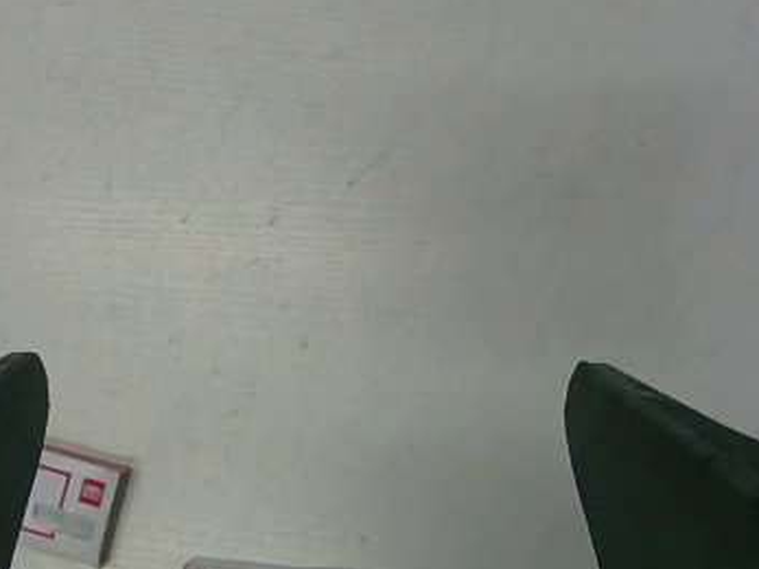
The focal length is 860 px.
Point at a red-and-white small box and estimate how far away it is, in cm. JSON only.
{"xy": [79, 486], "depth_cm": 34.1}
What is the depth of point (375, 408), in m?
0.346
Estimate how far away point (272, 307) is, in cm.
35.3
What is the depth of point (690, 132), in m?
0.347
